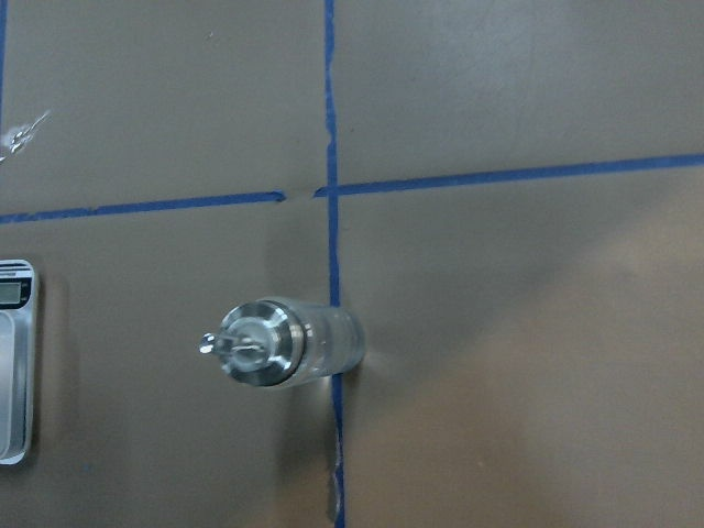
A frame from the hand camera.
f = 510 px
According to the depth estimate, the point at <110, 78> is 21.6 inches from the camera.
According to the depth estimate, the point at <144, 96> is 21.2 inches from the camera.
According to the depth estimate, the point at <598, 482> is 15.8 inches from the camera.
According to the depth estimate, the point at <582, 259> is 16.7 inches from the camera.
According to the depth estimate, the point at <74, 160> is 21.6 inches from the camera.
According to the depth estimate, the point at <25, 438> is 20.2 inches from the camera.
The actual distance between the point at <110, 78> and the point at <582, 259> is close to 20.1 inches.
